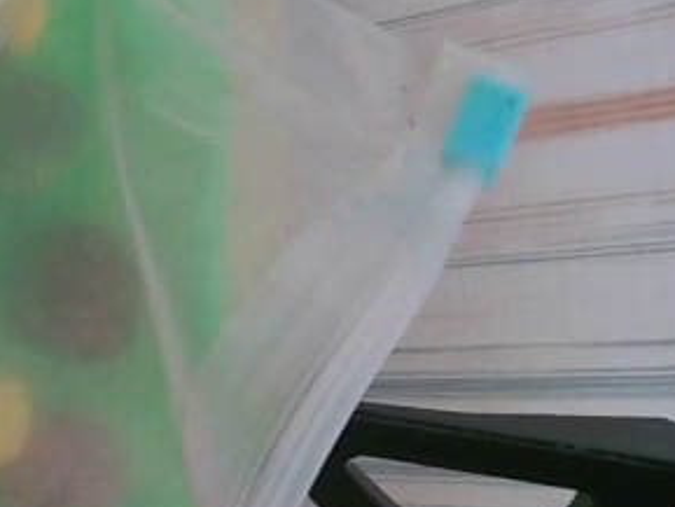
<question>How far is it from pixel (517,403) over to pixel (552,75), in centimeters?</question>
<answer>28.3 cm</answer>
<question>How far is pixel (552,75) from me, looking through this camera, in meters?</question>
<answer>0.822 m</answer>
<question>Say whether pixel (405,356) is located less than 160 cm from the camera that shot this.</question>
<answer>yes</answer>
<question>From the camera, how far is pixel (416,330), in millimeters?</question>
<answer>844 mm</answer>
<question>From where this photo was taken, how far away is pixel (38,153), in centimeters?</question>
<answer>39.4 cm</answer>
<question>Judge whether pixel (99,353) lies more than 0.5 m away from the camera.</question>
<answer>no</answer>
